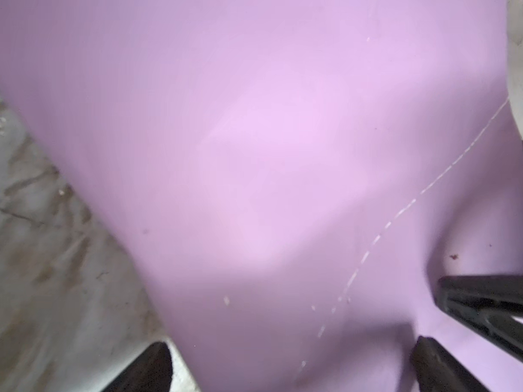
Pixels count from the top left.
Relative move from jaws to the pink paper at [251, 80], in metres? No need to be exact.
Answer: left: 0.01, then up: 0.08, then forward: 0.01
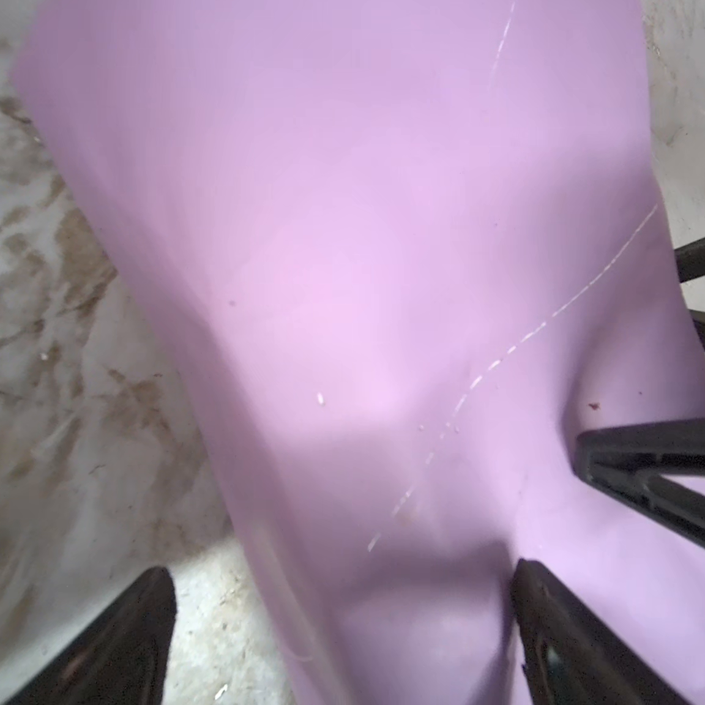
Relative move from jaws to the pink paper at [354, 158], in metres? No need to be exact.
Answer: right: 0.00, then up: 0.08, then forward: 0.02
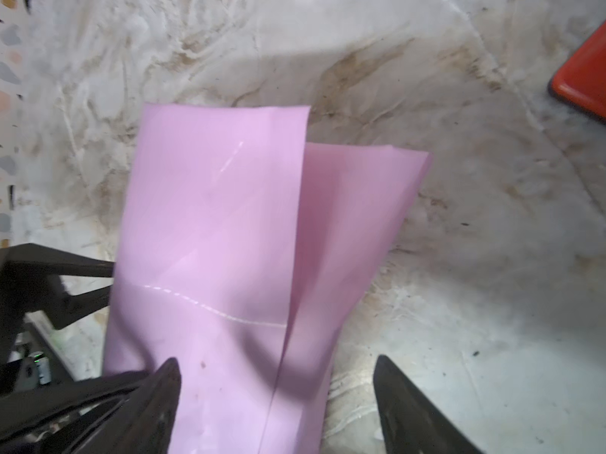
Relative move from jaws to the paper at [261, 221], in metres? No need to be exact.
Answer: left: 0.00, then up: 0.04, then forward: 0.03
